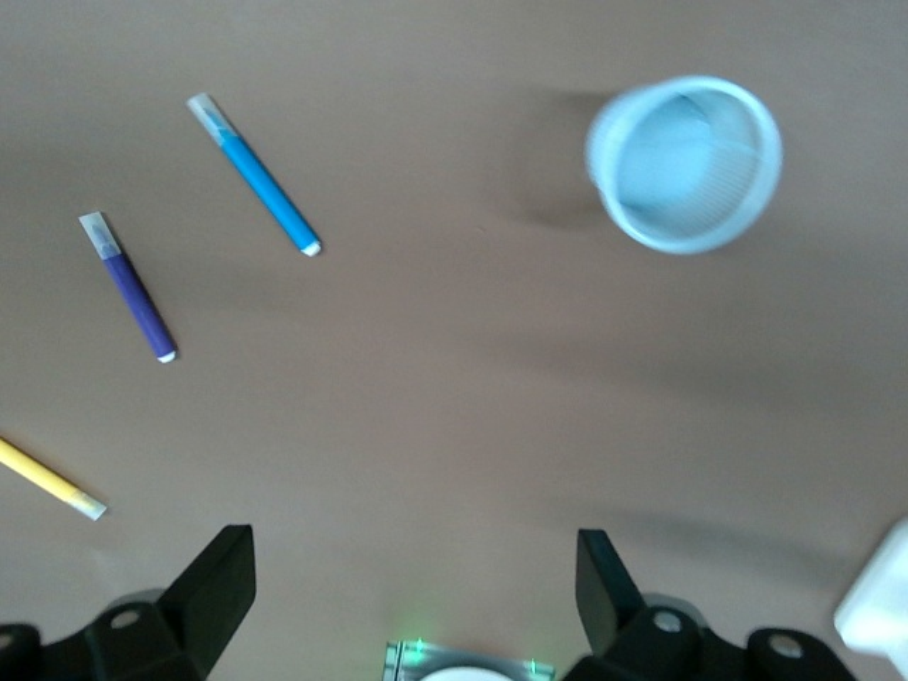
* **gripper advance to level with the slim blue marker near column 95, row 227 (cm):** 29
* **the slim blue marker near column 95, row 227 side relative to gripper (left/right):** left
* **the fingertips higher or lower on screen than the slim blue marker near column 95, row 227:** lower
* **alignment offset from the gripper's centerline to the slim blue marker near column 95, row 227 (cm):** left by 27 and up by 12
